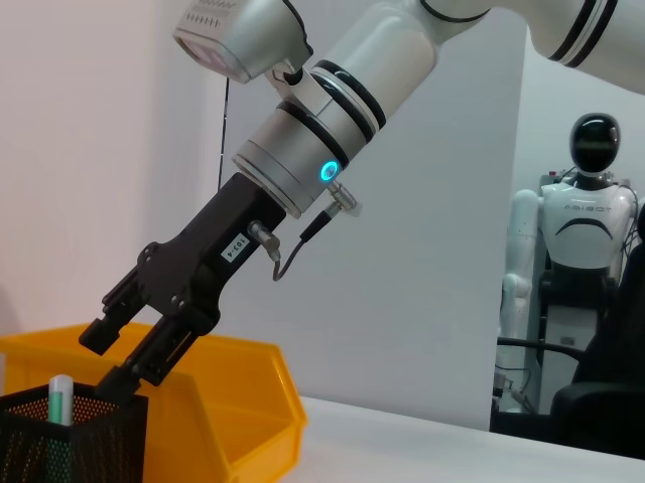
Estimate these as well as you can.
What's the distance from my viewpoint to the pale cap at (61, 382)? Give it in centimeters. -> Roughly 39.5 cm from the viewpoint.
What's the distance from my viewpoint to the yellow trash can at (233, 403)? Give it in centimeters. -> Roughly 54.2 cm from the viewpoint.
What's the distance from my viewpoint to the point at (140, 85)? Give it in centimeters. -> Roughly 71.1 cm from the viewpoint.
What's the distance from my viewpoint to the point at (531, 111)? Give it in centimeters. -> Roughly 272.4 cm from the viewpoint.
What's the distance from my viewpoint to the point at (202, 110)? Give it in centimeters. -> Roughly 82.5 cm from the viewpoint.
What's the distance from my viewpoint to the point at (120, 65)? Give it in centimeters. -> Roughly 67.8 cm from the viewpoint.
